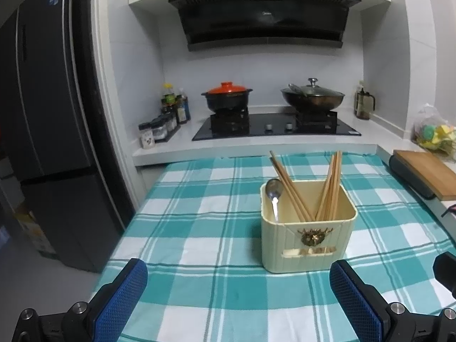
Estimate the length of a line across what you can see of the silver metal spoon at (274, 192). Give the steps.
Real size ≈ 7.5 cm
Opposite edges: (274, 178), (274, 217)
Size in the image = 217 - 178 = 39 px
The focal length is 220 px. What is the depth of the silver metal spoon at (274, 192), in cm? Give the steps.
Distance from the camera = focal length · real size / size in the image = 220 · 7.5 / 39 = 42.3 cm
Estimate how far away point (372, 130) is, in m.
0.907
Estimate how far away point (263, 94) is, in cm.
121.6
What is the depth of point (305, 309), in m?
0.317
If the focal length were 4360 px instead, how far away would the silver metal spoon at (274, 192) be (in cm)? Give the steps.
Distance from the camera = focal length · real size / size in the image = 4360 · 7.5 / 39 = 838.5 cm
